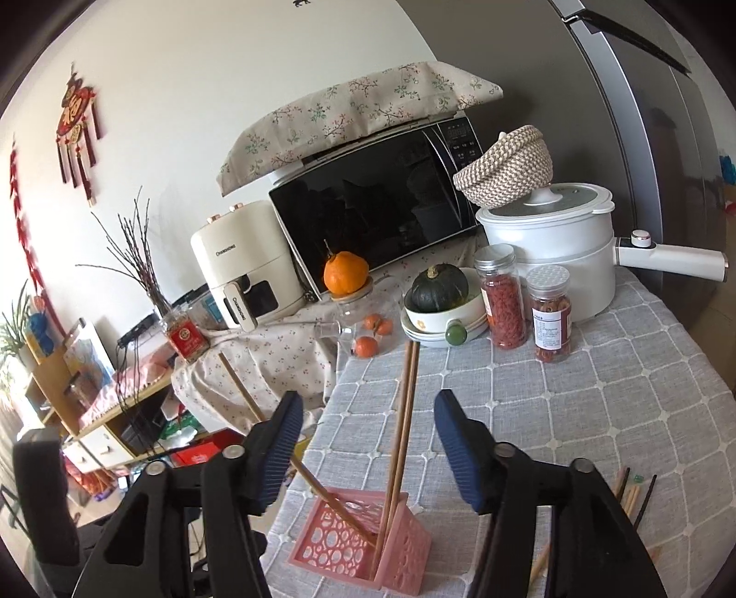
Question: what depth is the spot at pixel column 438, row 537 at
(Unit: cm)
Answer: 20.5

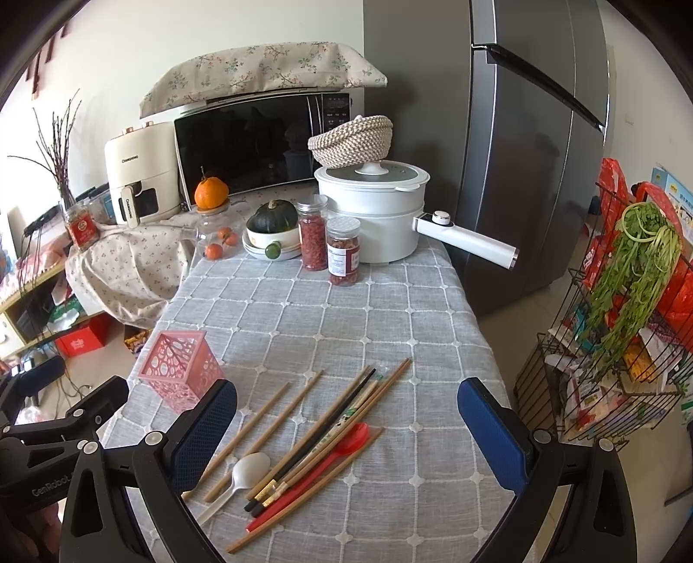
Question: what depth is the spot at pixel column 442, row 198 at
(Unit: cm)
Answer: 61.5

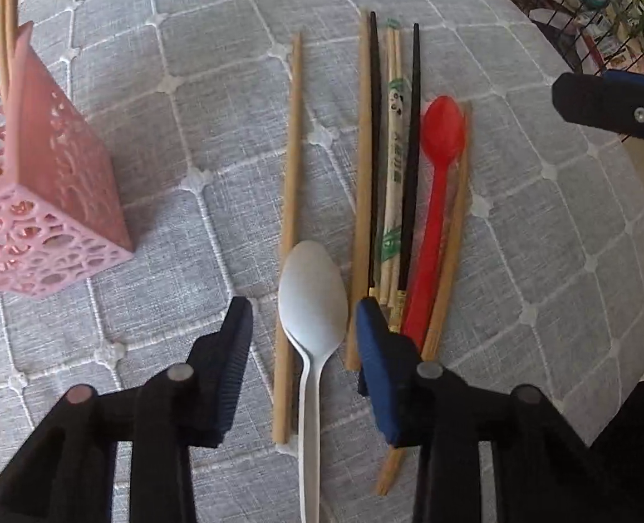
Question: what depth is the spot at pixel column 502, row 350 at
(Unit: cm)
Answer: 16.6

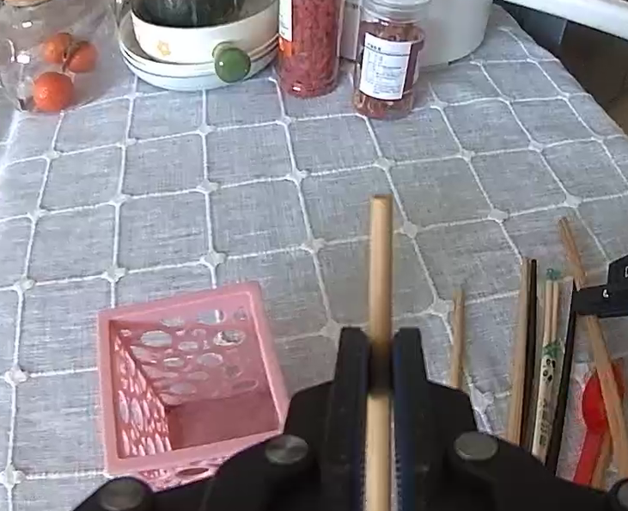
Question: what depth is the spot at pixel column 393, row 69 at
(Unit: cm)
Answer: 41.4

